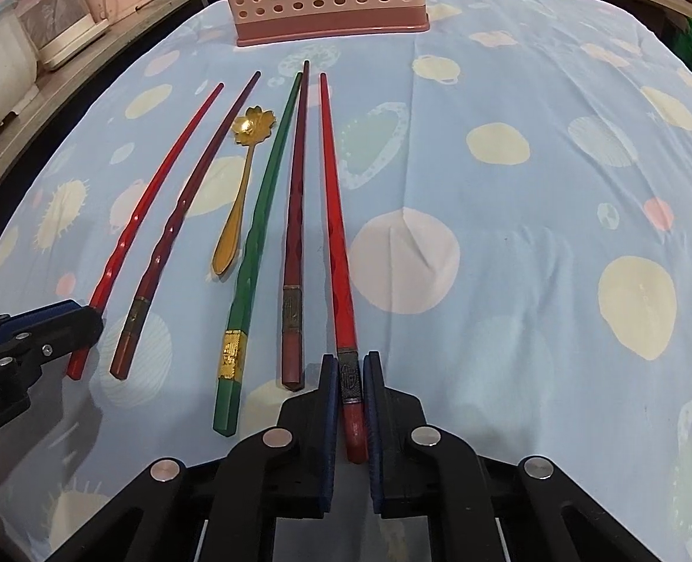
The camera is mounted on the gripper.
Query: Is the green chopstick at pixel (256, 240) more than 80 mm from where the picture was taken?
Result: yes
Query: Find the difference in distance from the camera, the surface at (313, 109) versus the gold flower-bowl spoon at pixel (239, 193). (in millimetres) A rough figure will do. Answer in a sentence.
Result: My estimate is 28 mm.
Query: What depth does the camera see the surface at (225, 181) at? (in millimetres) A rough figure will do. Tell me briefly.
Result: About 189 mm.
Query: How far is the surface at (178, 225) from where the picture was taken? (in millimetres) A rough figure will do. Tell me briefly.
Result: Approximately 177 mm.
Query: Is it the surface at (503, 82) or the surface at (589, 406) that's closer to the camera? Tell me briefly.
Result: Going with the surface at (589, 406).
